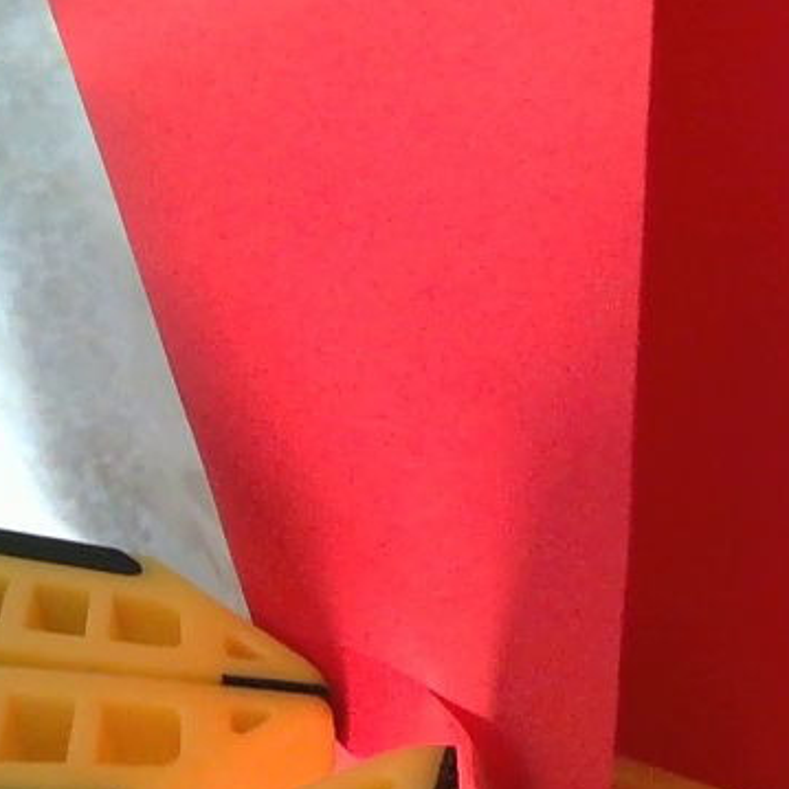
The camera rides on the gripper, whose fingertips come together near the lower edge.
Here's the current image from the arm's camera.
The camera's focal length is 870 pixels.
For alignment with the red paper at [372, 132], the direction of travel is left.
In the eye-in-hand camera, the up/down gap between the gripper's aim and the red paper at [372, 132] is 64 millimeters up.
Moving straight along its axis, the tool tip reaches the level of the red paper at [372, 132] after 23 millimeters.
